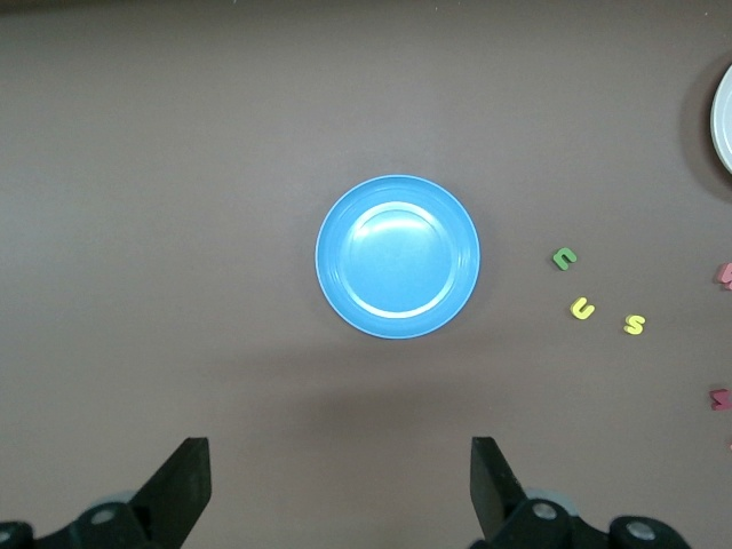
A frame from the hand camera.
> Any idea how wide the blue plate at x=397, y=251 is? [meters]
0.197 m
